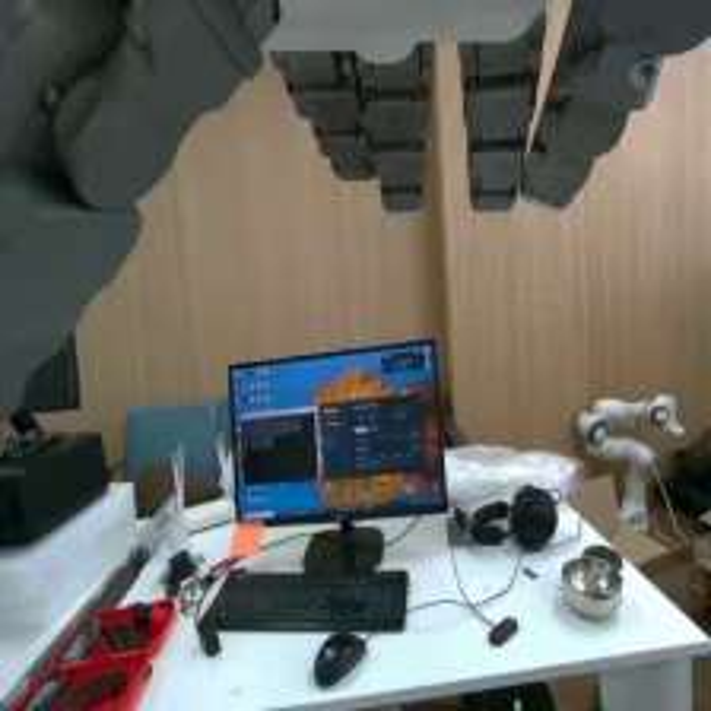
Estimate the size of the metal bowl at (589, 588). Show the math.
Physical size ≈ 10.1 cm
Edge pixels: (566, 588), (620, 588)
Size in pixels = 620 − 566 = 54 px
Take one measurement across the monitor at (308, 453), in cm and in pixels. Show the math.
Physical size ≈ 52.8 cm
Edge pixels: (236, 458), (439, 445)
Size in pixels = √((439 − 236)² + (458 − 445)²) = 203 px
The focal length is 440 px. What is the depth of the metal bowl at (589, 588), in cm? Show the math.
Depth = focal length × physical size / size in pixels = 440 × 10.1 / 54 = 82.3 cm
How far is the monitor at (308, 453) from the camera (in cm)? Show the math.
Depth = focal length × physical size / size in pixels = 440 × 52.8 / 203 = 114.4 cm
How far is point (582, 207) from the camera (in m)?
2.674
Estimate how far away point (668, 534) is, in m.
2.634
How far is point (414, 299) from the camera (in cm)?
287.9
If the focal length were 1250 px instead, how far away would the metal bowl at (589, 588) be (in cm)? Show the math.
Depth = focal length × physical size / size in pixels = 1250 × 10.1 / 54 = 233.8 cm
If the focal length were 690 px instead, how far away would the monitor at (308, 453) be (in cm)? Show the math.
Depth = focal length × physical size / size in pixels = 690 × 52.8 / 203 = 179.5 cm
